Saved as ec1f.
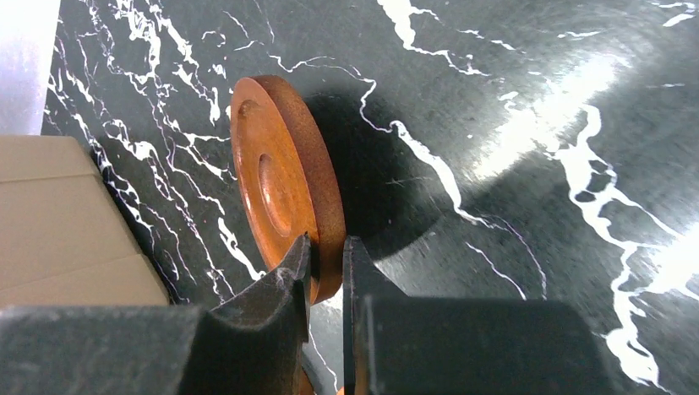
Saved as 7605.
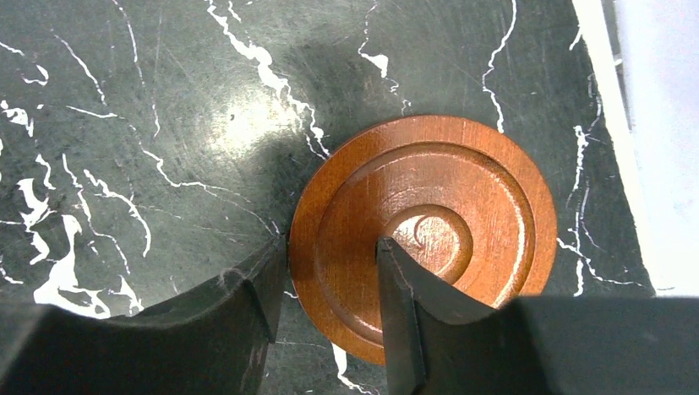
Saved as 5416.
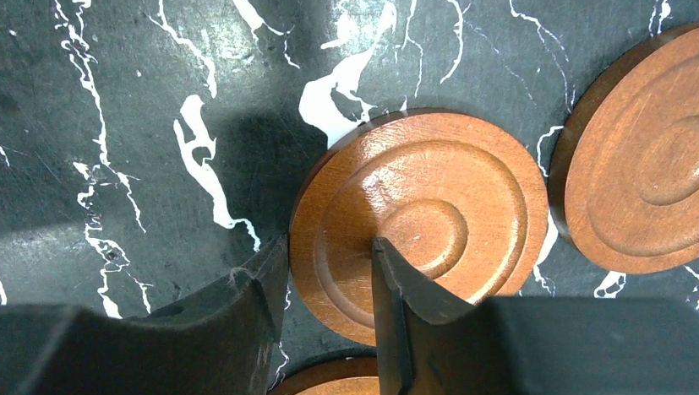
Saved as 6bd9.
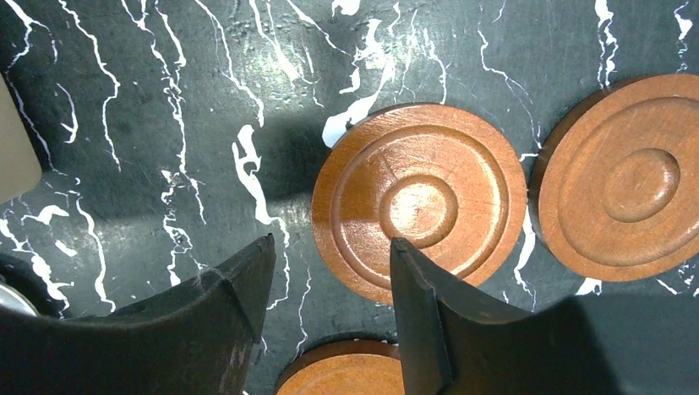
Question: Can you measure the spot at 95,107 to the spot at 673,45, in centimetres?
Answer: 27.4

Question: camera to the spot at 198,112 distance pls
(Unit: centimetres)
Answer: 17.4

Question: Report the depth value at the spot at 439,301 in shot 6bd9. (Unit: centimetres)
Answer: 7.9

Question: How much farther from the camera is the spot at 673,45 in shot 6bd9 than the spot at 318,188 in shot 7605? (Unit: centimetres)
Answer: 3.1

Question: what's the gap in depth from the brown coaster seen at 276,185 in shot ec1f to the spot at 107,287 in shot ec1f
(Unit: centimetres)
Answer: 8.2

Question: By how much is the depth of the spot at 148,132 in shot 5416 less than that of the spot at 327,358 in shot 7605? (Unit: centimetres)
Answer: 4.1

